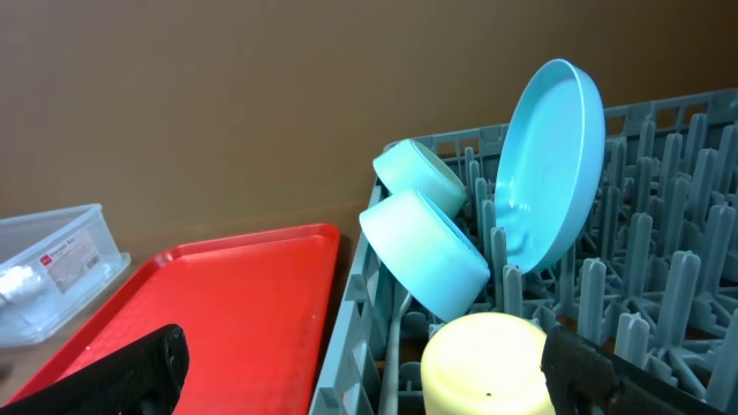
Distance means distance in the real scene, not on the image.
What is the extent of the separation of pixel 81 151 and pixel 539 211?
721 mm

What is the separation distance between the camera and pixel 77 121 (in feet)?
2.019

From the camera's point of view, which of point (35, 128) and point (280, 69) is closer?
point (280, 69)

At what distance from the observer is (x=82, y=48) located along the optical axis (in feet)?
1.852

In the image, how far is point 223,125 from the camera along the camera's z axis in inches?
23.76

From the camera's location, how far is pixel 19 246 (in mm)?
601

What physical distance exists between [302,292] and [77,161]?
0.513m

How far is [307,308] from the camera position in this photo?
0.406m

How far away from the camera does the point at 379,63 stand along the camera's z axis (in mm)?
548

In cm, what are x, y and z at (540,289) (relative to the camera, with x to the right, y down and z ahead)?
(15.8, 7.6, 33.7)

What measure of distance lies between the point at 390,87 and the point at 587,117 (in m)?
0.357

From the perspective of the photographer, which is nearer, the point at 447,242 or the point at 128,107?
the point at 447,242

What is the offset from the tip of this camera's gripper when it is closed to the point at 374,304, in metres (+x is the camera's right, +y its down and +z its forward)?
(0.007, 0.038, 0.184)

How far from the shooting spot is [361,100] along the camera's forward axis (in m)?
0.573

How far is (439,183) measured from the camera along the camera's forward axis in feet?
1.281

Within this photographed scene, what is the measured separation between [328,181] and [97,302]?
0.374 meters

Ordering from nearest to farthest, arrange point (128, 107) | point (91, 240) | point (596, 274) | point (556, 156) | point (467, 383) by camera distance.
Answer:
point (467, 383), point (596, 274), point (556, 156), point (91, 240), point (128, 107)

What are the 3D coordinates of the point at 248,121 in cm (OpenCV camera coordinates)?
(-18.7, -13.6, 59.8)

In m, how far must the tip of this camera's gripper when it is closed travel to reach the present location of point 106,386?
0.054

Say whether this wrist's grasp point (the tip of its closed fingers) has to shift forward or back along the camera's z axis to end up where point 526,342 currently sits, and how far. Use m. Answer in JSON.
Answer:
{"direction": "forward", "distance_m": 0.065}

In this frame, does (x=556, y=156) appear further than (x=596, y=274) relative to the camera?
Yes

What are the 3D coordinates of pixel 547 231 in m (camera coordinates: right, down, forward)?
(0.158, 0.021, 0.323)

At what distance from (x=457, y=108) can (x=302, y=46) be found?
24.8cm

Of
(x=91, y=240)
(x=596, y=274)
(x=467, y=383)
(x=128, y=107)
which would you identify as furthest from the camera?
(x=128, y=107)

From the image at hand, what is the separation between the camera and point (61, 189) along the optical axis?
2.216 feet

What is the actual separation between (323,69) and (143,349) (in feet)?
1.753

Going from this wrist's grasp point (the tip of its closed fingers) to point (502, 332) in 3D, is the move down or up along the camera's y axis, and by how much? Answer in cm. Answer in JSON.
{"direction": "down", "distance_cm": 2.2}
